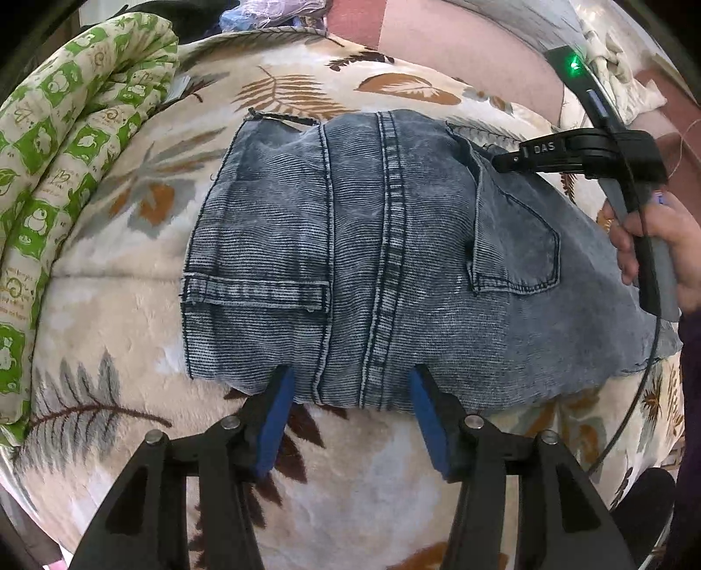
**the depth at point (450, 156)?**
Approximately 13.4 centimeters.

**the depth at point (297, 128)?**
Approximately 17.5 centimeters.

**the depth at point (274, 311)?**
Approximately 10.8 centimeters.

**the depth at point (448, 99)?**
Approximately 29.6 centimeters.

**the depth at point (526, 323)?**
Approximately 13.5 centimeters.

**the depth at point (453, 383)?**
Approximately 11.8 centimeters.

